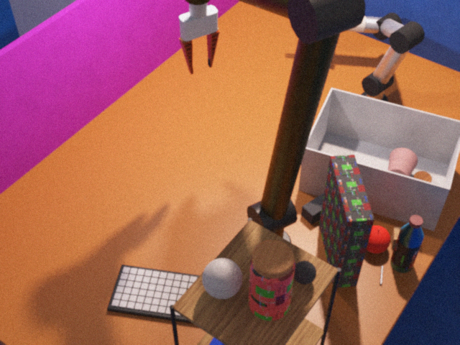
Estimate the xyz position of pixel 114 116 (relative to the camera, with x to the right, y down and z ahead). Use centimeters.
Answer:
(-36.1, -17.7, 203.5)

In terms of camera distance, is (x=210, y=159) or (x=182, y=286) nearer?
(x=182, y=286)

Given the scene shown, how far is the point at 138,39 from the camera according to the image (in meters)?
2.038

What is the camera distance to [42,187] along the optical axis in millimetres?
1835

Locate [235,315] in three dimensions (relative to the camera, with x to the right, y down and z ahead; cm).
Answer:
(0.9, 23.5, 106.7)

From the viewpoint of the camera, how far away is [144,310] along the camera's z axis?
5.099 ft

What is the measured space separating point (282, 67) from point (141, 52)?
47.5cm

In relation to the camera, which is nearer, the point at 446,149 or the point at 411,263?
the point at 411,263

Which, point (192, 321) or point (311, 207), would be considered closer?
point (192, 321)

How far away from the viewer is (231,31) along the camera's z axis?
2334 millimetres

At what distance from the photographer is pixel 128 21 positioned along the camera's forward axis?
6.421ft

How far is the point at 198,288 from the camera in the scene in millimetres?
1102

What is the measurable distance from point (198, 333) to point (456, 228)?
1.373m

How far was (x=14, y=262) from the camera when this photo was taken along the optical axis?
5.462 feet

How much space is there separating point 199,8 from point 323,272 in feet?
2.241

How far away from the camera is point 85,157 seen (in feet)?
6.285

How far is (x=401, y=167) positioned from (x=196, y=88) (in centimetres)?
72.2
